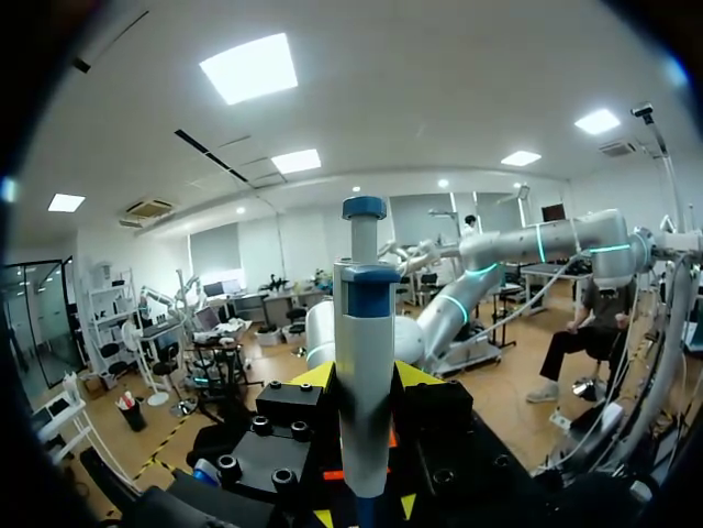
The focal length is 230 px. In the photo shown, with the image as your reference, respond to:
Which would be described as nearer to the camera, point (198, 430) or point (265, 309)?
point (198, 430)

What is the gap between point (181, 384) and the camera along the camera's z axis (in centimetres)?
203.0

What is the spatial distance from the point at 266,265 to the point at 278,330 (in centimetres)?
214.1

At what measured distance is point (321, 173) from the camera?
3.46 metres

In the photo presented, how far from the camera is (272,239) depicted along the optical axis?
5.16 metres

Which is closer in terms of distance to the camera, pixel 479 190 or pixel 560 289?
pixel 560 289

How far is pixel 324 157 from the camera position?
9.466ft

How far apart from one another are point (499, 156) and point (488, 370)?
3371 millimetres

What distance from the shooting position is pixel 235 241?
5.12 m

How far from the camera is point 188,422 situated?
141.7 centimetres

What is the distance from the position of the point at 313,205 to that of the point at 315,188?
127.3 cm

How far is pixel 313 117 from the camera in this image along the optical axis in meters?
1.83

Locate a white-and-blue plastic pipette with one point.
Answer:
(365, 319)

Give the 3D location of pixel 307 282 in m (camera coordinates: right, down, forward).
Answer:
(-1.074, 0.127, 4.425)

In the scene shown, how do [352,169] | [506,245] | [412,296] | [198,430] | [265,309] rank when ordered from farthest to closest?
[412,296], [265,309], [352,169], [198,430], [506,245]

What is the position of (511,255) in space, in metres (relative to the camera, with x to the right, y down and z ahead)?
(0.375, -0.050, 0.502)

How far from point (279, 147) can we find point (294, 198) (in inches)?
76.08

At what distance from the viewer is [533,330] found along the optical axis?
8.190ft
